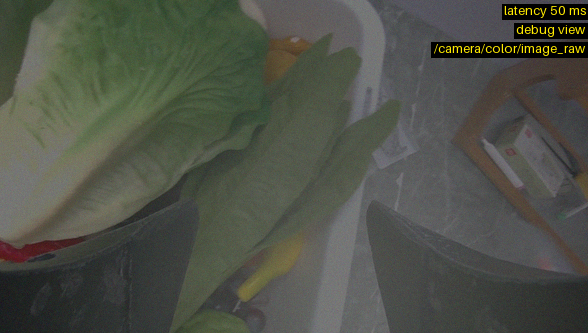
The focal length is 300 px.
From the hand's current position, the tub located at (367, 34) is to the right.
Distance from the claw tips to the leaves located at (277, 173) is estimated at 0.051 m.
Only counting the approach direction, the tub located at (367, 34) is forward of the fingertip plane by 0.188 m.
